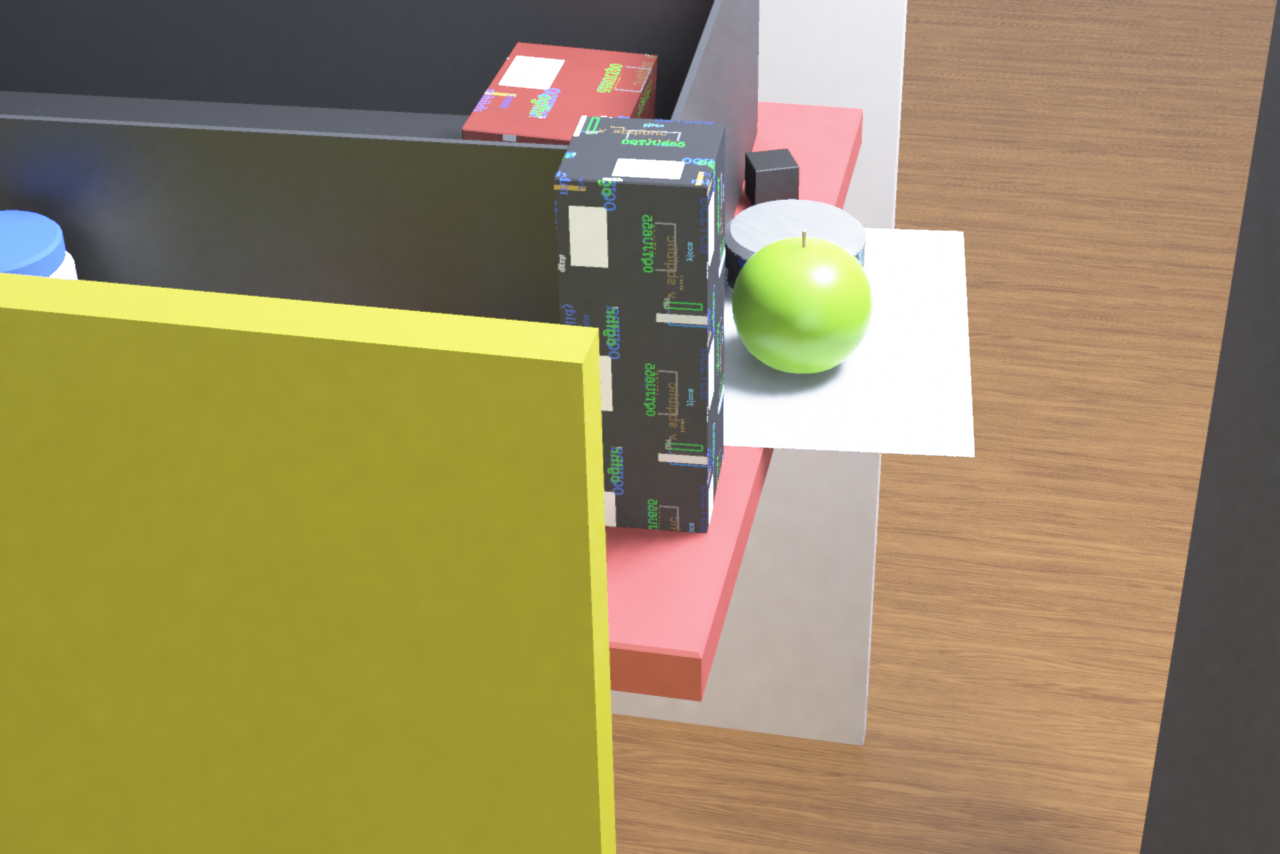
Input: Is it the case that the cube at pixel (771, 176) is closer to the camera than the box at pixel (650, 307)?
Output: nope
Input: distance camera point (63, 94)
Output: 5 feet
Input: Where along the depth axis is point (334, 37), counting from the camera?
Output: 5 feet
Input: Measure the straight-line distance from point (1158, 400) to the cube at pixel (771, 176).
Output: 4 feet
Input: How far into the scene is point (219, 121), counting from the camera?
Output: 5 feet
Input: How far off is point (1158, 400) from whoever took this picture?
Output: 8 feet
